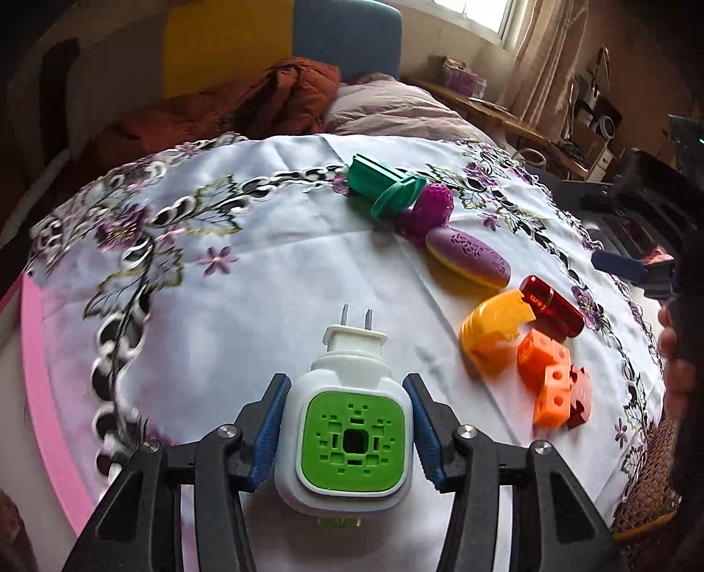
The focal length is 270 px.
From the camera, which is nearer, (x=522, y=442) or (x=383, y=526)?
(x=383, y=526)

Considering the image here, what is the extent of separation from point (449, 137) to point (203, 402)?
582 millimetres

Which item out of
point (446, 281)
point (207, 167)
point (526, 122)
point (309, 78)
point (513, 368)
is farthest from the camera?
point (526, 122)

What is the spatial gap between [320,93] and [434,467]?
0.632 m

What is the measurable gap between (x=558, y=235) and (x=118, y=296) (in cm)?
49.1

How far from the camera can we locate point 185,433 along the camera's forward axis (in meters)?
0.106

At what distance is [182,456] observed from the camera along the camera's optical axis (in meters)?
0.063

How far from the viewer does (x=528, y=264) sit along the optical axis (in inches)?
9.07

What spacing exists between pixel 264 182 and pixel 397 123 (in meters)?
0.360

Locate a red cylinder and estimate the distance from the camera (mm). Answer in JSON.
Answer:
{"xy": [552, 306], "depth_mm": 176}

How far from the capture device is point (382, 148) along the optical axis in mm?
313

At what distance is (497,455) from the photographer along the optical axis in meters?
0.061

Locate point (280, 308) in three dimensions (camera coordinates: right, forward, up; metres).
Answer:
(-0.039, 0.156, -0.001)

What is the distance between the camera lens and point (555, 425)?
12.2 cm

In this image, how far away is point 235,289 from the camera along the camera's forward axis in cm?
15.7

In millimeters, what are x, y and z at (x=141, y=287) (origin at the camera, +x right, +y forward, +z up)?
(-145, 151, 14)

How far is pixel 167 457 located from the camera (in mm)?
61

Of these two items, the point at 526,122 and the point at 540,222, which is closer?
the point at 540,222
